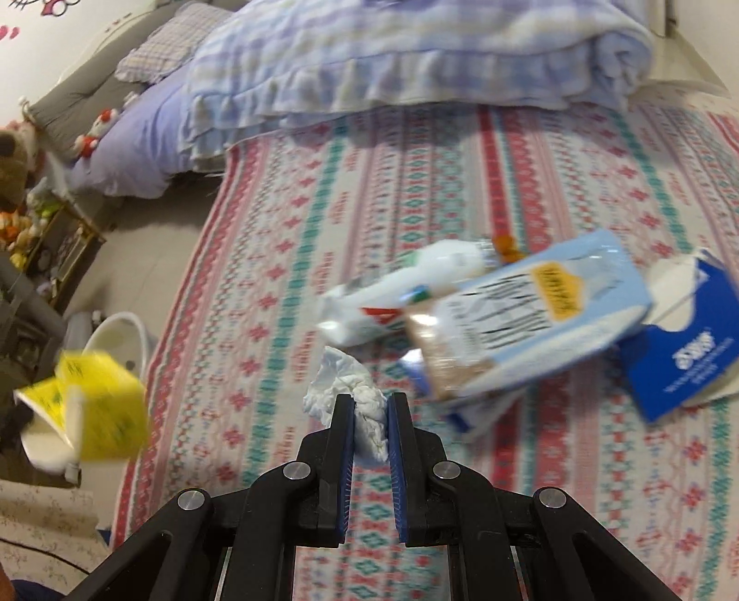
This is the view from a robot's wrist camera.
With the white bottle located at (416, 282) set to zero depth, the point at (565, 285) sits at -2 inches.
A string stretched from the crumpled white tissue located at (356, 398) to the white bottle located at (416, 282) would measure 3 inches.
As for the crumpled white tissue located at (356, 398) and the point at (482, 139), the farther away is the point at (482, 139).
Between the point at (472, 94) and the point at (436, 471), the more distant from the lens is the point at (472, 94).
